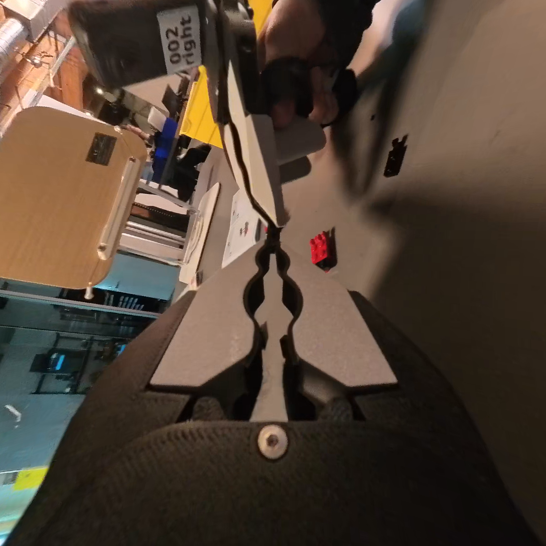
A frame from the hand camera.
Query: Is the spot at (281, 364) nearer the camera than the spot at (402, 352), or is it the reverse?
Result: the spot at (402, 352)
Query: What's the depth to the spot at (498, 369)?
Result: roughly 91 mm
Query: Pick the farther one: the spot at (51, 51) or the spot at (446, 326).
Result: the spot at (51, 51)
